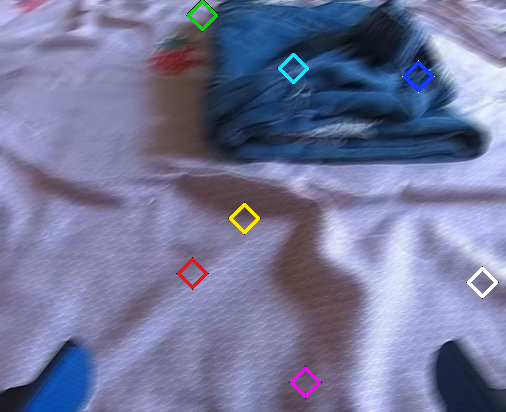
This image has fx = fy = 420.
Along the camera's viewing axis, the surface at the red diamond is 19 cm out.
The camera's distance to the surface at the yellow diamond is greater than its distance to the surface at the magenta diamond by 4 cm.
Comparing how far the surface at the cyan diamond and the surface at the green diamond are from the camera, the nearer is the surface at the cyan diamond.
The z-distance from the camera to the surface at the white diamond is 20 cm.
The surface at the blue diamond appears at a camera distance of 26 cm.
